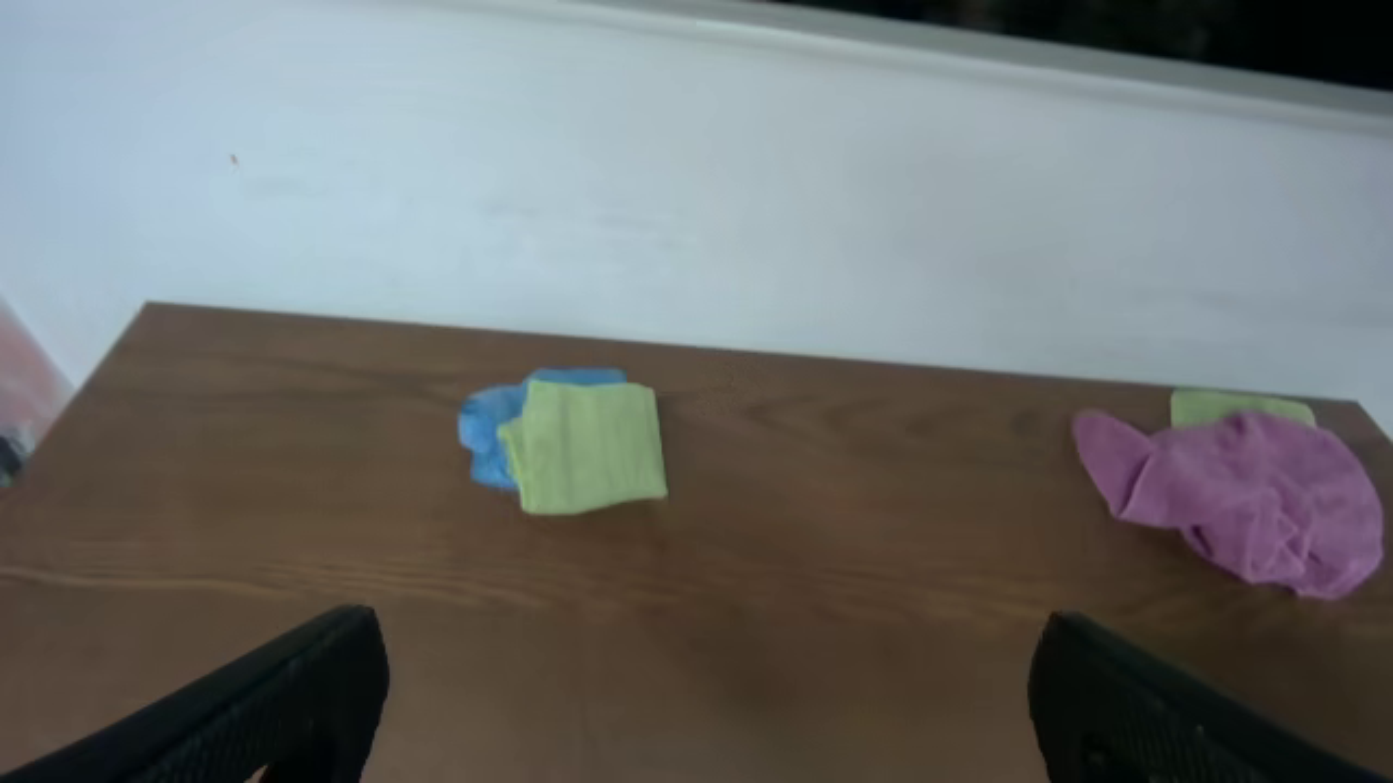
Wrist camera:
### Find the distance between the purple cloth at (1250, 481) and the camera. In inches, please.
Depth: 30.5in.

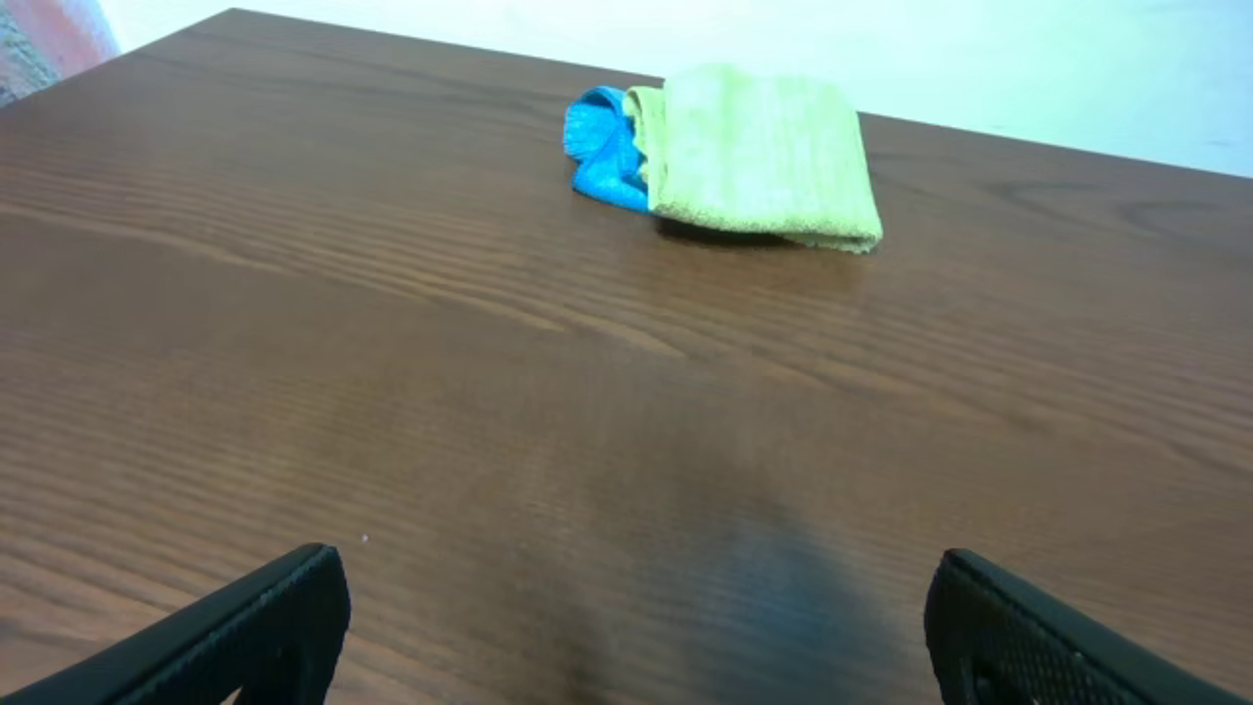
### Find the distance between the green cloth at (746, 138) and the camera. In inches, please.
Depth: 15.3in.

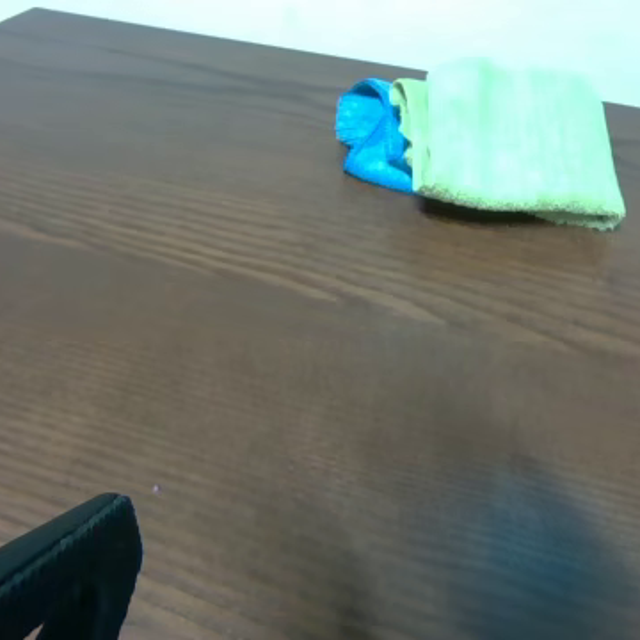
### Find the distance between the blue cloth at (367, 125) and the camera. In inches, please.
Depth: 17.1in.

